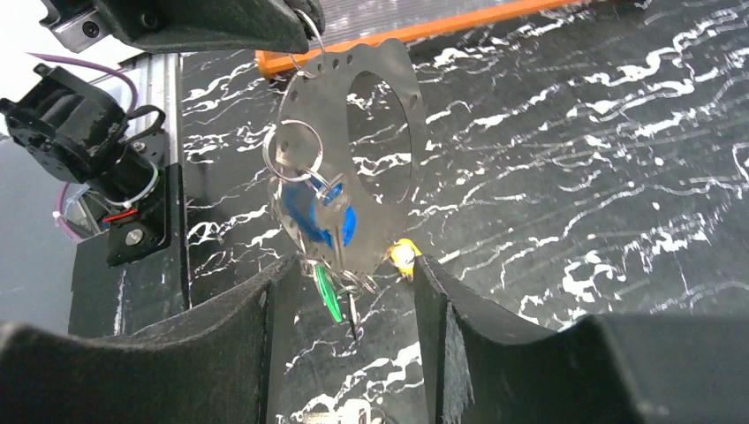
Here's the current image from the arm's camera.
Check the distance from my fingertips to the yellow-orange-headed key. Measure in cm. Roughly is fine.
19 centimetres
